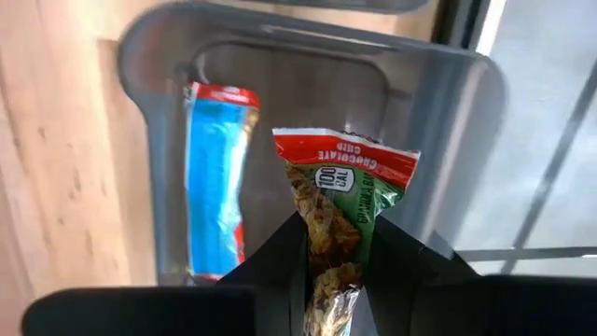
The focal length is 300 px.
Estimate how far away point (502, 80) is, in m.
0.200
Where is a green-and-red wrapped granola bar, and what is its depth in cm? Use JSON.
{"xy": [336, 214], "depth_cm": 8.2}
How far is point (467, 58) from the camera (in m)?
0.188
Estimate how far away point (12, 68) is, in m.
0.144
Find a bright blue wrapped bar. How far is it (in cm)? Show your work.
Location: (213, 187)
Edges: (206, 275), (224, 85)
Apparent span = √((224 - 206)² + (275 - 85)²) = 191 px
True span ≈ 11.6 cm
Distance from the camera = focal length · true span / apparent span = 300 · 11.6 / 191 = 18.2 cm
